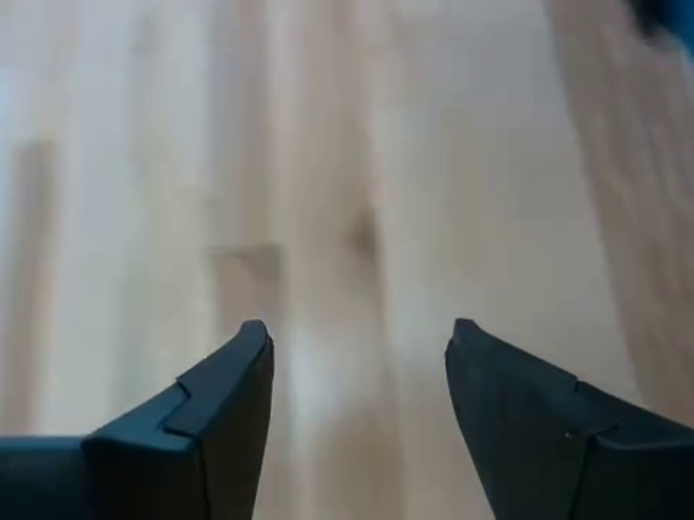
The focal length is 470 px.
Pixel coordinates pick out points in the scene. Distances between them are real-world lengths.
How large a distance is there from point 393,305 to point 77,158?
194mm

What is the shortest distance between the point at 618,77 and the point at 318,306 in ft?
0.536

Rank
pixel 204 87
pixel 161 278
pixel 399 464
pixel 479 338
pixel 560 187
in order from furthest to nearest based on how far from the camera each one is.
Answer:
pixel 204 87 > pixel 161 278 > pixel 560 187 > pixel 399 464 > pixel 479 338

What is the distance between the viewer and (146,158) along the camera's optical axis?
0.243m

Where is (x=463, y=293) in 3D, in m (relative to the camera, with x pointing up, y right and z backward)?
(-0.014, 0.047, -0.195)

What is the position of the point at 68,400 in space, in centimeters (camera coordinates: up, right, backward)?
(-6.7, -13.2, -21.1)

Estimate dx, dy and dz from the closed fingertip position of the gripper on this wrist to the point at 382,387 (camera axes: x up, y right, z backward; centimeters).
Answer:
(-3.2, 1.2, -8.0)

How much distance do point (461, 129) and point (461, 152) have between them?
1.2 centimetres

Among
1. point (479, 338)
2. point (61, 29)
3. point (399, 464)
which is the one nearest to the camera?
point (479, 338)

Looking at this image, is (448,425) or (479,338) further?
(448,425)

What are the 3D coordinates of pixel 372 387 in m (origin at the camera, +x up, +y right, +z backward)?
(-0.052, 0.010, -0.191)

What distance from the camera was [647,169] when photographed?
0.645 feet

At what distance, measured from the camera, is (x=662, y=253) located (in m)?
0.187

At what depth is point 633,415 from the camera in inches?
2.59

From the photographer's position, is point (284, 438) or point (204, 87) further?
point (204, 87)

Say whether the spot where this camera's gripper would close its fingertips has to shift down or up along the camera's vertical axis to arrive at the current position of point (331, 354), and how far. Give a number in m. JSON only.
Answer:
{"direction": "down", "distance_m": 0.020}

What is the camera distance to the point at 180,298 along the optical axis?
0.712 feet

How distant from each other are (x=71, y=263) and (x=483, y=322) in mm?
203

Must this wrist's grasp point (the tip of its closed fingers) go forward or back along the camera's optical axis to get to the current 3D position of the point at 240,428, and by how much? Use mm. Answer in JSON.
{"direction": "back", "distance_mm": 36}

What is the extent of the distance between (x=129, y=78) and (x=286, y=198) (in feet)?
0.422

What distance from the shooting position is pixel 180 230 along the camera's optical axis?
0.228 m

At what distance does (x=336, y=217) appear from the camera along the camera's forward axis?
215mm

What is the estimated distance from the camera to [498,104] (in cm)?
21.6

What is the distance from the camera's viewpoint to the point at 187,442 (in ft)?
0.181

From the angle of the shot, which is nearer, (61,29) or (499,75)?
(499,75)

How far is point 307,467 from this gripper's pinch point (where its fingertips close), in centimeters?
10.0

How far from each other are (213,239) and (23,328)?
11.0cm
